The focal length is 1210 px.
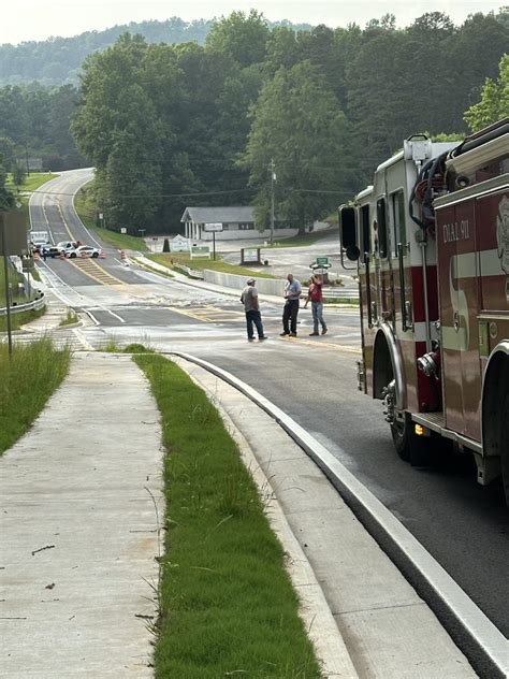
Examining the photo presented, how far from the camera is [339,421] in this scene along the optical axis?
1502cm

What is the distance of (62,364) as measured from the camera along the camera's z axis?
20.8 metres

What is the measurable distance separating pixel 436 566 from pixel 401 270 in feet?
12.1

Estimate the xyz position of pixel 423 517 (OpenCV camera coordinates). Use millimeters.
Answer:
(1298, 1364, 9258)

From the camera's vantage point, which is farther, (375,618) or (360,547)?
(360,547)

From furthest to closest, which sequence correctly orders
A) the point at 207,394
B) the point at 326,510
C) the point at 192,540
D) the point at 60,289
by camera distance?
the point at 60,289, the point at 207,394, the point at 326,510, the point at 192,540

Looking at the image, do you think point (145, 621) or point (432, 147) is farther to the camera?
point (432, 147)

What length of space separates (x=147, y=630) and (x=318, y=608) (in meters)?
1.04

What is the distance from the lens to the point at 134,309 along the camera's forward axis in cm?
5781

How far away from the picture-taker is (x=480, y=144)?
8.46 metres

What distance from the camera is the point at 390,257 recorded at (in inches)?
440

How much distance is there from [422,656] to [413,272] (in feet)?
16.3

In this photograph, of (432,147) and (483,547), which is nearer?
(483,547)

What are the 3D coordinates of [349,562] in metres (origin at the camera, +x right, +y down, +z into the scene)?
(0.63, 1.47, 7.94)

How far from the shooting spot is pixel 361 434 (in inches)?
545

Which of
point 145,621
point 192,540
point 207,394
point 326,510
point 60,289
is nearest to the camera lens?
point 145,621

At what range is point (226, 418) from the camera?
15.5 meters

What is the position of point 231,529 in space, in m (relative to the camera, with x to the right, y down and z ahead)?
(-0.16, 1.29, 8.20)

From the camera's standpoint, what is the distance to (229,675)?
5191mm

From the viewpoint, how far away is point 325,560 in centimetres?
804

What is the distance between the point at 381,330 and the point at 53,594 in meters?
5.81

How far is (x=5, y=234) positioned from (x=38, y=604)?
13319 mm

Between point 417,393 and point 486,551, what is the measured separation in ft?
8.43
